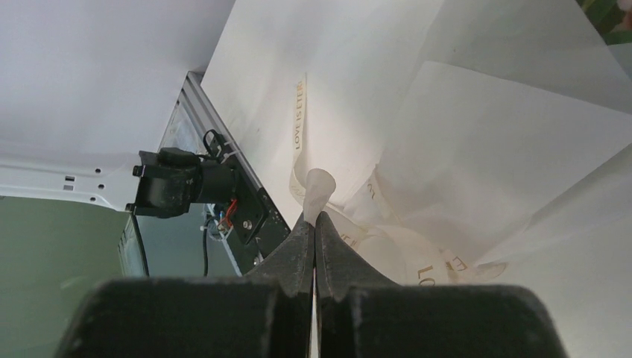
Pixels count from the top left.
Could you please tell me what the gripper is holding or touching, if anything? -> A pale ribbon with gold lettering
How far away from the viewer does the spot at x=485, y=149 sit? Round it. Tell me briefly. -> Depth: 20 cm.
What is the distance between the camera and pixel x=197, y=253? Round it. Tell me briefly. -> Roughly 58 cm.
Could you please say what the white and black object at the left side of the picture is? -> It is part of a robot arm, with a white body and a black end.
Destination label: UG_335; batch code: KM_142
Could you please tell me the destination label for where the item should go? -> UG_335
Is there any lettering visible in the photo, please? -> Yes, there is gold lettering in the photo.
